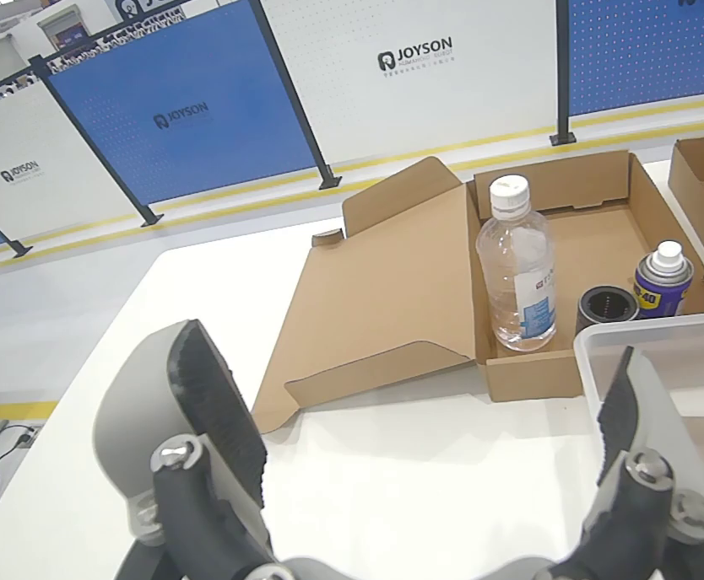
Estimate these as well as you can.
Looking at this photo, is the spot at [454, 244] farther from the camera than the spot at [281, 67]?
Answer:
nope
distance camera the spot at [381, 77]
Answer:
2.35 m
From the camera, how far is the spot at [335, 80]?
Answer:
2.42 m
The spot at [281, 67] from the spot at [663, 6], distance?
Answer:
2.00 m
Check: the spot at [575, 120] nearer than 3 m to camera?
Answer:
yep
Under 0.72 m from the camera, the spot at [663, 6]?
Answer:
nope
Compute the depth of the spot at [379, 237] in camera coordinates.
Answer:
0.60 m
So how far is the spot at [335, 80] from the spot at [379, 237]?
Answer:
2.14 m
